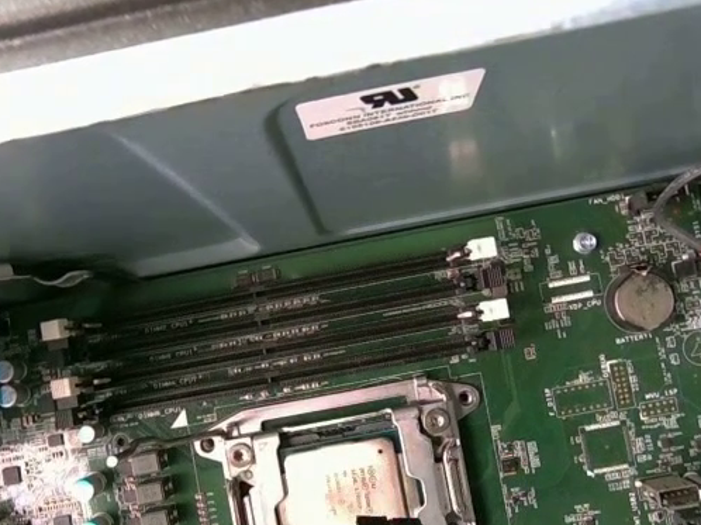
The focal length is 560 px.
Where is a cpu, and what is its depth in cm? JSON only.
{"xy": [345, 489], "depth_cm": 19.0}
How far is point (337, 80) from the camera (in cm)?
8.2
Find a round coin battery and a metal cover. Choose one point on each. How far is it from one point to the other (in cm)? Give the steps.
Round coin battery: at (639, 299), depth ≈ 19.0 cm
Metal cover: at (453, 483), depth ≈ 19.0 cm
Offset in the image plane ≈ 9.0 cm
Depth offset = 19.0 − 19.0 = 0.0 cm
Total distance = √(offset in the image plane² + depth offset²) = √(9.0² + 0.0²) = 9.0 cm
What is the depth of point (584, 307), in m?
0.197
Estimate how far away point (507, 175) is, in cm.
15.3
